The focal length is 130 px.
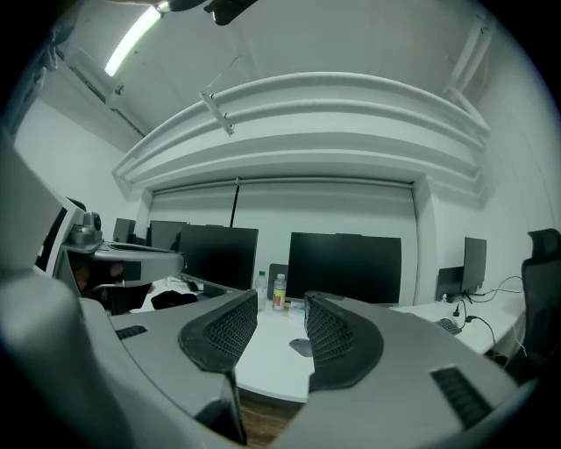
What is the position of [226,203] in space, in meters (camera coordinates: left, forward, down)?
(0.556, 1.261, -0.222)

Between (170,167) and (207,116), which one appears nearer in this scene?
(207,116)

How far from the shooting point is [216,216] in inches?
49.64

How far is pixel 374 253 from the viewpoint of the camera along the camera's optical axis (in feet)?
1.673

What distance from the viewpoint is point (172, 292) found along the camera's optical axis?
0.510 meters

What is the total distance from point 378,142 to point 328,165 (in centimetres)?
47.9

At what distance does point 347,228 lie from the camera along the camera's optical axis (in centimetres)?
100.1

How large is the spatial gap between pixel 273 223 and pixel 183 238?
679 millimetres

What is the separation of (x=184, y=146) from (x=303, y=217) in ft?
5.021

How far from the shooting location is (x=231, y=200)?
1.254 meters

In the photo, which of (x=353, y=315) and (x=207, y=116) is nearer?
(x=353, y=315)

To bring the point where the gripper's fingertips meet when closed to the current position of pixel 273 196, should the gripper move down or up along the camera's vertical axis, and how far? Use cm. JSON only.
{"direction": "up", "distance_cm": 30.6}

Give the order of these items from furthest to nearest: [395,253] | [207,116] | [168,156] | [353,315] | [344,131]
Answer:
[168,156] > [207,116] > [344,131] > [395,253] > [353,315]

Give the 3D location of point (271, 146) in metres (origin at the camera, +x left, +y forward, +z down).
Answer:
(0.093, 1.038, -0.681)

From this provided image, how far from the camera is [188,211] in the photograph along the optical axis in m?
1.359

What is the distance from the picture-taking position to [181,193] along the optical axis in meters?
1.436

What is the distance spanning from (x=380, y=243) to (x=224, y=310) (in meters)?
0.653

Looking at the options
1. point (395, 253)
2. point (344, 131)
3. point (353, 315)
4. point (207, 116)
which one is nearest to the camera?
point (353, 315)

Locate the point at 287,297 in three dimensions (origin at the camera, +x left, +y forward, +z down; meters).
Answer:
(-0.026, 0.541, 0.319)

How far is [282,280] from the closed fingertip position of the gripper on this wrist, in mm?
608

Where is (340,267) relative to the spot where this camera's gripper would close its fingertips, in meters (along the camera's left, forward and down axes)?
(-0.258, 0.422, 0.127)

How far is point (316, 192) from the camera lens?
110.0 centimetres

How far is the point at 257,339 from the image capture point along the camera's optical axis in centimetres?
38.5

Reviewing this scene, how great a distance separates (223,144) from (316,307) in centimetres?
135.6

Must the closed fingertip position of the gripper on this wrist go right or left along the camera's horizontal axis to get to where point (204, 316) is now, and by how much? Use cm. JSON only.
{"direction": "left", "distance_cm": 3.6}

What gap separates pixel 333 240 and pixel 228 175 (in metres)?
1.141

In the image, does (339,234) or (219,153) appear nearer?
(339,234)
